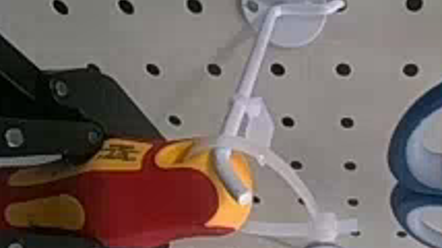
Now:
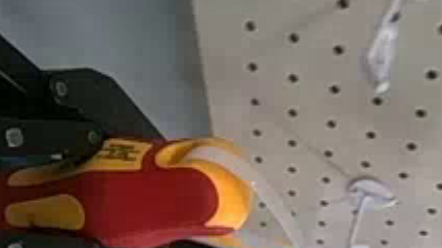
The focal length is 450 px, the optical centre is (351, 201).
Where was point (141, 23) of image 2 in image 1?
hidden
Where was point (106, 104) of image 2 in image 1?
on the gripper
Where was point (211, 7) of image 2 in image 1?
hidden
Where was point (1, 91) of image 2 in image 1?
on the gripper
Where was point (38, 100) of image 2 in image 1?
on the gripper
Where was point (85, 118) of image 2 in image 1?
on the gripper
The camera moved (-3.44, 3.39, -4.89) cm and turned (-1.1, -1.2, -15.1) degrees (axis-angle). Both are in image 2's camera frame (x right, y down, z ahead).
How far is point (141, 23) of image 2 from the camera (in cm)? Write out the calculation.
Same point in image 1: hidden, so can't triangulate
Depth by eye ≈ 34.5 cm
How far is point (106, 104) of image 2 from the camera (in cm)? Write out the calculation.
Same point in image 1: it moves with the camera, so can't triangulate
Depth by eye ≈ 12.0 cm
